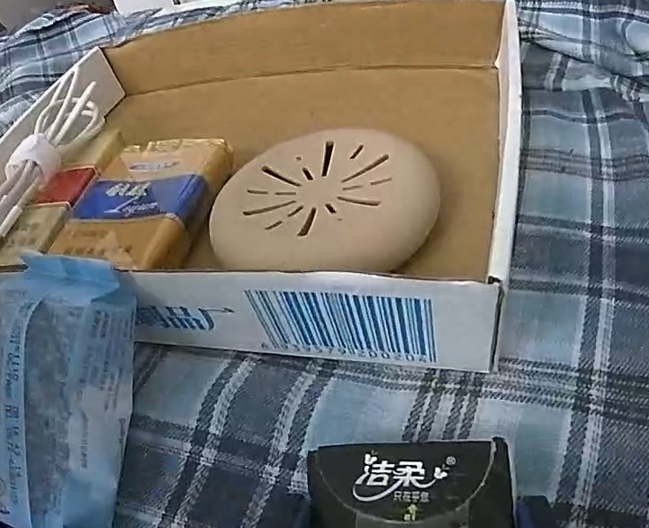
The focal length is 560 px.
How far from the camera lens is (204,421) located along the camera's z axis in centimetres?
15.8

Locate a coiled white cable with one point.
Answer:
(49, 153)

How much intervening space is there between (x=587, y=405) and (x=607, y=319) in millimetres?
32

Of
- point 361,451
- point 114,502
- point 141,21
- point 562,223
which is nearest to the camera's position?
point 361,451

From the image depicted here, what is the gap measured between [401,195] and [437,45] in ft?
0.407

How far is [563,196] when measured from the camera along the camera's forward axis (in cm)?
19.4

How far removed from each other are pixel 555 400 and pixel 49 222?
202 mm

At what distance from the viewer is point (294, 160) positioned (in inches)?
8.28

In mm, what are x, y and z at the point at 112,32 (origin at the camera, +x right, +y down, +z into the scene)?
(-194, -212, 443)

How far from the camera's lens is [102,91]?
313 mm

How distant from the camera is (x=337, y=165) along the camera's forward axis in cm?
20.3

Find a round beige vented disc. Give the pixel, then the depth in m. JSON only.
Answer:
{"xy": [324, 198], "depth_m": 0.192}

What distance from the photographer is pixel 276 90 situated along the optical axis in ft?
0.936

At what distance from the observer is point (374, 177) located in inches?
7.54

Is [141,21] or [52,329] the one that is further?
[141,21]

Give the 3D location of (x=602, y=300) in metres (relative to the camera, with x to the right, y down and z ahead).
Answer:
(0.087, 0.009, 0.158)

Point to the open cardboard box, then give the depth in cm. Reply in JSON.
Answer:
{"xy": [500, 216], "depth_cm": 13.4}

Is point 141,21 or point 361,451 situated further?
point 141,21

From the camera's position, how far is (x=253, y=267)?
17.3cm

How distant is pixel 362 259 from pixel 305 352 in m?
0.033

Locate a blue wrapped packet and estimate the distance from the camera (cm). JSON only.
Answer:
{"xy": [63, 396], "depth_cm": 13.6}
